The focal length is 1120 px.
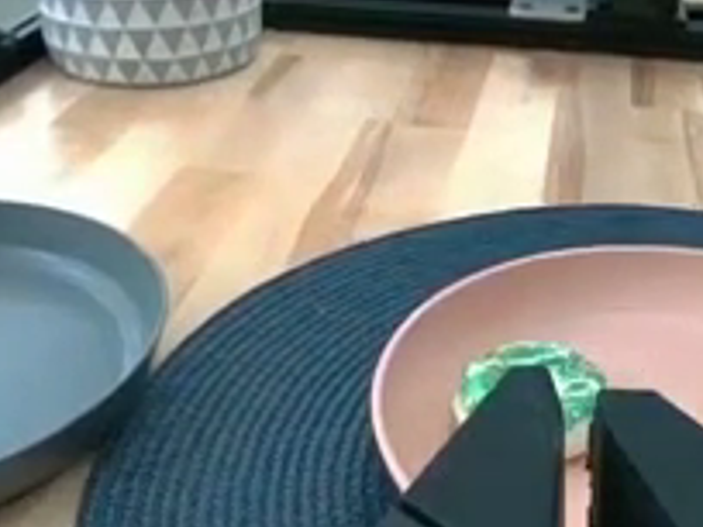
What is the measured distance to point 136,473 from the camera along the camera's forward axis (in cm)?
36.8

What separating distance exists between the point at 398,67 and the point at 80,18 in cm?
20.0

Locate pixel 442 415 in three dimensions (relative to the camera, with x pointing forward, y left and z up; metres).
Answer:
(0.356, -0.030, -0.048)

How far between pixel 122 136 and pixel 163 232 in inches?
4.85

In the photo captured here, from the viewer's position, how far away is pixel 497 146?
61.7cm

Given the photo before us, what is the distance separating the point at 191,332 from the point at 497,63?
0.363 meters

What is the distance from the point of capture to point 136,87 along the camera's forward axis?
71.1cm

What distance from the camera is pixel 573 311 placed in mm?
408

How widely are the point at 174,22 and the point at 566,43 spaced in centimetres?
27.1

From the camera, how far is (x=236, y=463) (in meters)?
0.370

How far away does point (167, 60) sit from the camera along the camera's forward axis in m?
0.723

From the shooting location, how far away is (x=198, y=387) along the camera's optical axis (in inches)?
16.10

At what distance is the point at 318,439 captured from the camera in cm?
37.9

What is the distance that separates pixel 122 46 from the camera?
0.717 m

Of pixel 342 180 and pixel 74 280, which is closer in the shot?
pixel 74 280

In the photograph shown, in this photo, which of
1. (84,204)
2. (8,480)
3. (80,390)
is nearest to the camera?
(8,480)

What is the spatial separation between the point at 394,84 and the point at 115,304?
31.0cm

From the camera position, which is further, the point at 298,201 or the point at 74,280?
the point at 298,201

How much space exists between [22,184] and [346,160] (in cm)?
16.5

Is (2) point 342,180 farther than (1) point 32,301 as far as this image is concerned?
Yes

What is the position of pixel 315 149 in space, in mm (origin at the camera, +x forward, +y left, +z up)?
(617, 18, 63)

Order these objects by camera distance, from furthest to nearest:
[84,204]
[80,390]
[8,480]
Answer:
[84,204] > [80,390] > [8,480]

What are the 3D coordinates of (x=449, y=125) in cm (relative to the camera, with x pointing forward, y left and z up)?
(64.4, -5.8, 8.0)
